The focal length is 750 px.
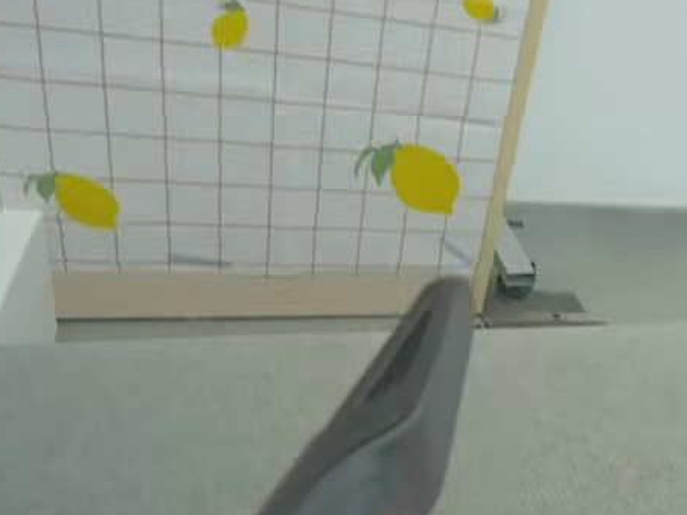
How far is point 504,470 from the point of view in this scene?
311 millimetres

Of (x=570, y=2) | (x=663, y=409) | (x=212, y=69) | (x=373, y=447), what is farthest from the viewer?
(x=570, y=2)

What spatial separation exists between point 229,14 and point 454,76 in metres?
0.22

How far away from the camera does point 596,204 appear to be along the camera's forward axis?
1081 millimetres

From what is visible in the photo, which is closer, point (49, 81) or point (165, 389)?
point (165, 389)

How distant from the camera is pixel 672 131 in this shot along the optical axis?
100.4 cm

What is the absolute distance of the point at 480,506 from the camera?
29.4 centimetres

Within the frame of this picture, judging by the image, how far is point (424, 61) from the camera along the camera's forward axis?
78.3 centimetres

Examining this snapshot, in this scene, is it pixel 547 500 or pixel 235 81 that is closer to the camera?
pixel 547 500

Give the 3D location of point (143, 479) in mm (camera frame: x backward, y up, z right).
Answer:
(-306, -81, -69)

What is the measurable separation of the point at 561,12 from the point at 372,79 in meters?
0.28

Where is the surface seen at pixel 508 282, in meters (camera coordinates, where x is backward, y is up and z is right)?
(-0.957, -0.032, 0.209)

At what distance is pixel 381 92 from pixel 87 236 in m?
0.34

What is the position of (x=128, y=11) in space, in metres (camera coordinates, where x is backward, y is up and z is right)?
(-0.749, 0.222, -0.184)

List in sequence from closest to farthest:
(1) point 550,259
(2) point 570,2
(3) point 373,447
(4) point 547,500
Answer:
(3) point 373,447, (4) point 547,500, (2) point 570,2, (1) point 550,259

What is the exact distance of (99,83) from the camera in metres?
0.79

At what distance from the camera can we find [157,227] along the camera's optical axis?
87.8cm

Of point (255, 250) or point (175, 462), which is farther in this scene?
point (255, 250)

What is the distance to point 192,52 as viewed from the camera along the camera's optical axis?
77.1 cm

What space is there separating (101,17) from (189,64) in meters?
0.08

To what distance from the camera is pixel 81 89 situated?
78.9 centimetres

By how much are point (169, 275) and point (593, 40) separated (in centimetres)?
58.2

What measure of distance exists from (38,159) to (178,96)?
145 mm
